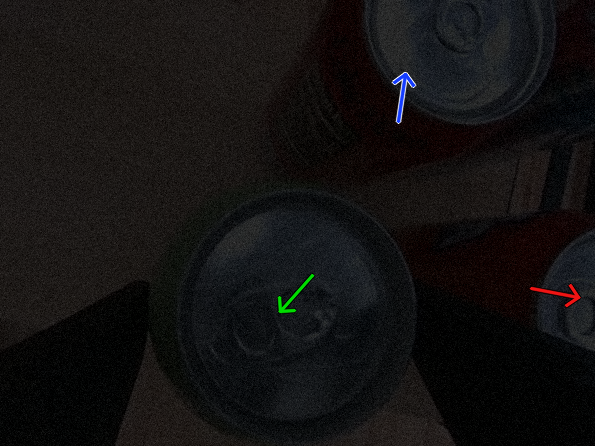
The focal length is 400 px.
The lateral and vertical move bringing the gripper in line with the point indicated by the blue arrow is 35 millimeters to the right and 56 millimeters up.
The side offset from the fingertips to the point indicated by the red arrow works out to 86 millimeters to the right.
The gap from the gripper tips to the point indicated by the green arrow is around 22 millimeters.
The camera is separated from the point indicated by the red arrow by 113 millimeters.
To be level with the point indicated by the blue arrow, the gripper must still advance 23 millimeters.
